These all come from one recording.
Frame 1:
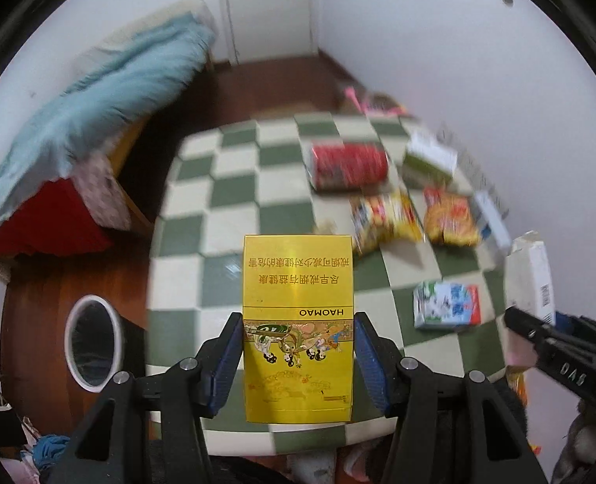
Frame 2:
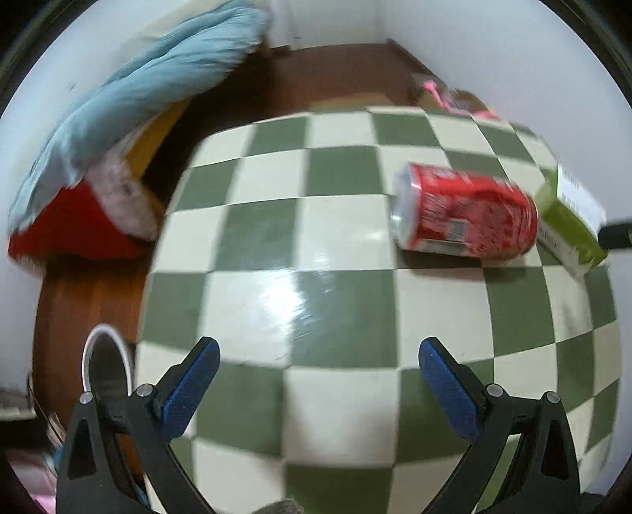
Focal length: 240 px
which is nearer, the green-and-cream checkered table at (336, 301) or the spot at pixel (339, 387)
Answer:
The spot at pixel (339, 387) sits closer.
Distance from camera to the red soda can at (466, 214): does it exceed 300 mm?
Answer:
Nope
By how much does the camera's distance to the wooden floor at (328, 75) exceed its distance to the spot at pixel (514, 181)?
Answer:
That's about 1028 mm.
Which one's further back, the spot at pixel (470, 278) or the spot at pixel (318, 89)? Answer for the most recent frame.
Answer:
The spot at pixel (318, 89) is the more distant one.
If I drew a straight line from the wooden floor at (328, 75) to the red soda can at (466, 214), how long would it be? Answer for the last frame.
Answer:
About 1664 mm apart.
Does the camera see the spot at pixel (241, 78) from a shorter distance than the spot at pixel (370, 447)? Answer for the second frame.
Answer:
Nope
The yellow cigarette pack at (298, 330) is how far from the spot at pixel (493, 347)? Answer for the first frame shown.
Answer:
Just about 310 mm.
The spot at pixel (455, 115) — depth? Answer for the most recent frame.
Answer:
About 275 mm from the camera.
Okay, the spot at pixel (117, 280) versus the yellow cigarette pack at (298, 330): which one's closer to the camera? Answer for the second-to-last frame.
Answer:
The yellow cigarette pack at (298, 330) is nearer the lens.
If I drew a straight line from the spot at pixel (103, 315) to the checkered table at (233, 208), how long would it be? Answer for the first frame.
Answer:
Roughly 555 mm.
